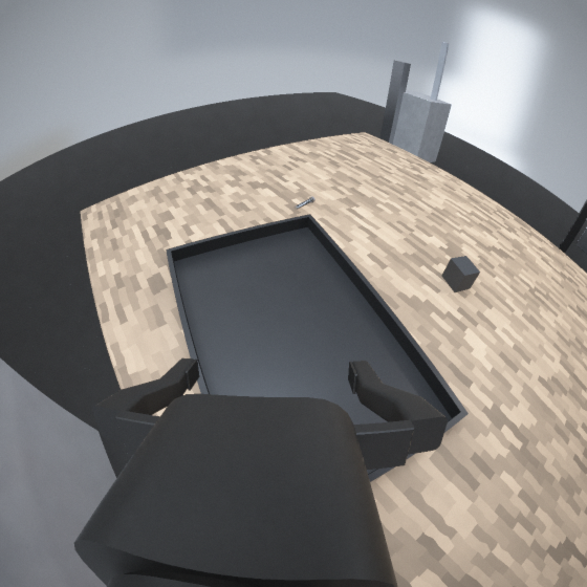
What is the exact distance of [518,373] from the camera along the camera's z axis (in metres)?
0.237

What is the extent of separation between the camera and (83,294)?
120.3 cm

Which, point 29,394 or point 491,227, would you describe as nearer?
point 491,227

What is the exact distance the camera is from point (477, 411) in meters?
0.213

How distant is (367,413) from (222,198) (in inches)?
13.83

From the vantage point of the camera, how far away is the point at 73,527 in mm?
337

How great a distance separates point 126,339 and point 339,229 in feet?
0.933

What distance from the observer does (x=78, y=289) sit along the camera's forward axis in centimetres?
121.8

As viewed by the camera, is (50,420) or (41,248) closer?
(50,420)

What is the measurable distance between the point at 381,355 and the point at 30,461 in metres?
0.675

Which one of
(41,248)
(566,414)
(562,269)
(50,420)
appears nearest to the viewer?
(566,414)

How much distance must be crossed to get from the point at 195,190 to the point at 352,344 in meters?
0.345

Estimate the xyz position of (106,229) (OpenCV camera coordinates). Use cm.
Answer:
(-27.3, -9.4, 36.0)

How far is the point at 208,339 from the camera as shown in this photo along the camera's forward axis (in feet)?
0.822

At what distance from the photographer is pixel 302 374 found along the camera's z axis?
233 millimetres

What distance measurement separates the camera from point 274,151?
55.1cm

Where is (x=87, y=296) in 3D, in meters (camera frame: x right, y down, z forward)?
(-1.012, 0.013, 1.196)
